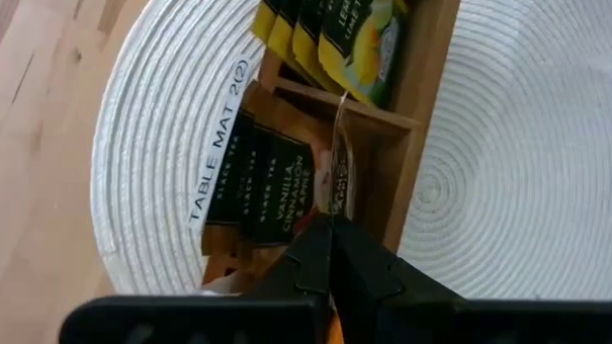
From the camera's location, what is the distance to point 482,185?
0.662 feet

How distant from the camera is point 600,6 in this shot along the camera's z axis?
0.698 feet

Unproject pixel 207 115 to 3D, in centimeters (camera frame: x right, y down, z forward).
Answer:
(-5.1, -2.9, 17.1)

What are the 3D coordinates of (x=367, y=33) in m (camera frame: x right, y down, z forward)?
(0.024, -0.053, 0.127)

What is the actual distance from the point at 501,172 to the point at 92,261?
0.783ft

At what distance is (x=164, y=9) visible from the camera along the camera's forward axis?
16.7 centimetres

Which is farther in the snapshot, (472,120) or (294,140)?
(472,120)

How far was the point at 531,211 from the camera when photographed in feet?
0.68

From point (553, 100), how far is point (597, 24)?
0.192 feet

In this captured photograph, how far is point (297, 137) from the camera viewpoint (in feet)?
0.38

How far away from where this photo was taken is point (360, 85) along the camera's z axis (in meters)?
0.12

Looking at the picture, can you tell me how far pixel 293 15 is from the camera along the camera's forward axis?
0.11 m

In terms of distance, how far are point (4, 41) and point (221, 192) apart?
0.15 metres

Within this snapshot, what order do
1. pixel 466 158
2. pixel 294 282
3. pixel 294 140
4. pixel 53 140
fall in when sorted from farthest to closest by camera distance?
pixel 466 158
pixel 53 140
pixel 294 140
pixel 294 282

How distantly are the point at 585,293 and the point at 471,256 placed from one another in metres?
0.09

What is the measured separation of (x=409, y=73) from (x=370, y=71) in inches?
0.68

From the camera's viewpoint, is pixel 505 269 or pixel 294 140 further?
pixel 505 269

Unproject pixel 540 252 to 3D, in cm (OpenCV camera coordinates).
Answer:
(15.1, 5.2, 20.9)

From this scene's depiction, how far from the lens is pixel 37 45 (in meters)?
0.16

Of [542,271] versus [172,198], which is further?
[542,271]

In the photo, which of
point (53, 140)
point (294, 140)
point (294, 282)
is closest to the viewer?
point (294, 282)

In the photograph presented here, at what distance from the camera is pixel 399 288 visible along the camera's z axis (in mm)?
61
